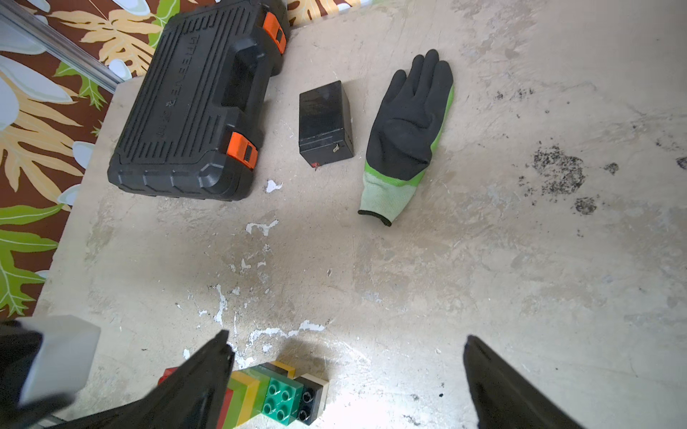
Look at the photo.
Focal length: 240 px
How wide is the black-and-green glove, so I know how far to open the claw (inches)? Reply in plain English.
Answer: About 3.8 inches, judging by the image.
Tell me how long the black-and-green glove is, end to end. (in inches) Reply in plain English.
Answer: around 9.5 inches
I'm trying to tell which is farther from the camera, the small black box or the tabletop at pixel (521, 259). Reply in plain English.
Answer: Probably the small black box.
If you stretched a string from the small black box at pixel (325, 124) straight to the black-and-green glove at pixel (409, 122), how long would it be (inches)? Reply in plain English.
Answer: It's about 4.6 inches.
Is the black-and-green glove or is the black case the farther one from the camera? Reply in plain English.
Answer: The black case, I'd say.
